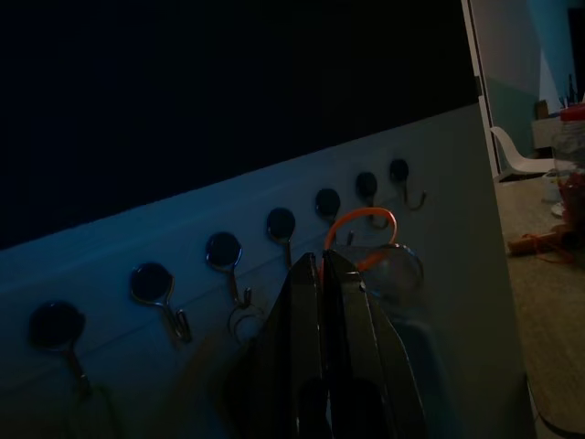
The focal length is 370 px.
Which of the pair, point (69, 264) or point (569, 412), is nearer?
point (69, 264)

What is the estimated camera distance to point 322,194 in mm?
245

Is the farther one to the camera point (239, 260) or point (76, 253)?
point (239, 260)

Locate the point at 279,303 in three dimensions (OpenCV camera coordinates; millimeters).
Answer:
(-3, 20, 92)

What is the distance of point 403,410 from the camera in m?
0.065

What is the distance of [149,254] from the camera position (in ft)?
0.587

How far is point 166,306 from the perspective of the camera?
183 millimetres

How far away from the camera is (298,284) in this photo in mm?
93

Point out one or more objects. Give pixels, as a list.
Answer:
- orange ring [366,219]

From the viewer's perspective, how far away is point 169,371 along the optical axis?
18.3 cm

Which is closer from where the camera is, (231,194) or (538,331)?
(231,194)

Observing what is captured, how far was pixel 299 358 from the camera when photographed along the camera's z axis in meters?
0.074

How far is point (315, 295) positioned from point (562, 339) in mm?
506

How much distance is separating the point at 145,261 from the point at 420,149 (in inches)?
9.19

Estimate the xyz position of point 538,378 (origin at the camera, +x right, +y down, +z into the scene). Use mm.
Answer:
(273, 173, 402)

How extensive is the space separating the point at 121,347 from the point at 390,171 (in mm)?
216

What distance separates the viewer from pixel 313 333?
0.258 feet

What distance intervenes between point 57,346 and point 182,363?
5.8 centimetres
